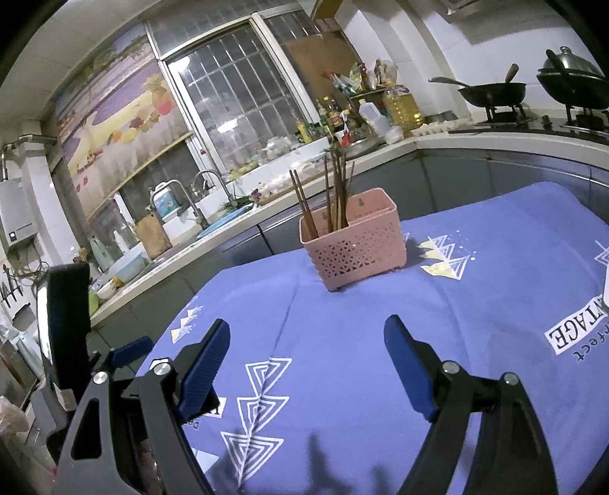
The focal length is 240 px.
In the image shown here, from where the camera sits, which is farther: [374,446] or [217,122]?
[217,122]

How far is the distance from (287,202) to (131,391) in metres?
0.836

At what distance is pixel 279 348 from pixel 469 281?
0.995ft

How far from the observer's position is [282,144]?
1.312m

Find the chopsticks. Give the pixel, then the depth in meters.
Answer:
[338, 188], 0.419 meters

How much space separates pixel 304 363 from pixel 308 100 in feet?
4.888

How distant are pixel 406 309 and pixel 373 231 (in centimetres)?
13.0

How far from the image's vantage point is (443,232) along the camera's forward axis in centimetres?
41.3

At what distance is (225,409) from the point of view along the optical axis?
0.269 m

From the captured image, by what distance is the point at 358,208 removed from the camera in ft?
1.432

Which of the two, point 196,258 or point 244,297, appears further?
point 196,258

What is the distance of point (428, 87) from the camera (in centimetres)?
99.6

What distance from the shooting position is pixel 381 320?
0.992 ft

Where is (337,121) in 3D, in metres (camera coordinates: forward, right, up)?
(1.309, 0.201, 0.788)

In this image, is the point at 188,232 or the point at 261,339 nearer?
the point at 261,339

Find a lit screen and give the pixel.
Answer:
(43, 317)

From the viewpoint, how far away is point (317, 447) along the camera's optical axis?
182 millimetres

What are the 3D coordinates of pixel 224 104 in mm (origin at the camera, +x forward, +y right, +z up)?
(1351, -551, 1003)

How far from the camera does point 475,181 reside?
648 mm
